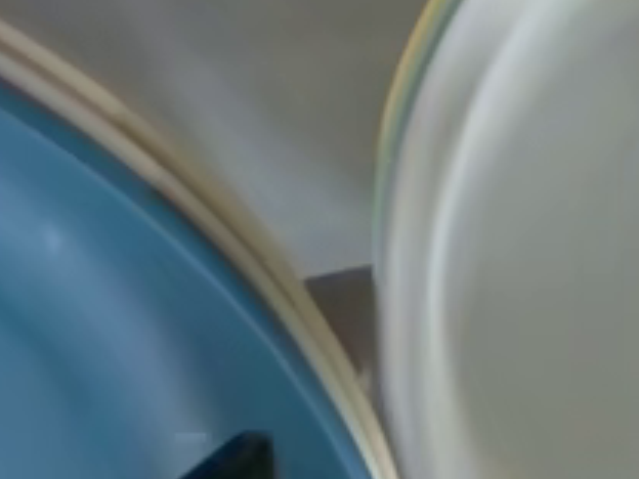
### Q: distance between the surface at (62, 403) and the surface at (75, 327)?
1.7 centimetres.

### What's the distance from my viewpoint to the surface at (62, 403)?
17.2 centimetres.

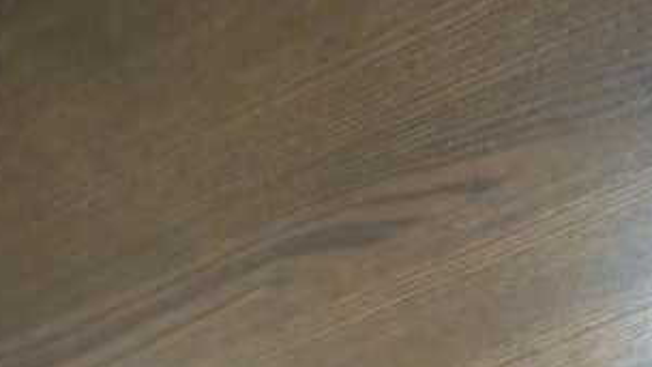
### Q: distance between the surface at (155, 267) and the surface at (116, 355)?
4.7 centimetres.

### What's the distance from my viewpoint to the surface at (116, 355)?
32.2 centimetres.

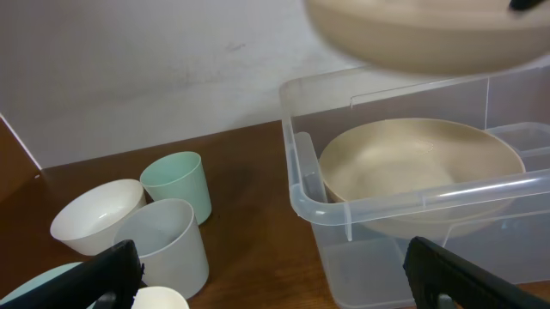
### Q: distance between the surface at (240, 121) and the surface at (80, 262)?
38.0 centimetres.

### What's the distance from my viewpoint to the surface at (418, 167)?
35.3 centimetres.

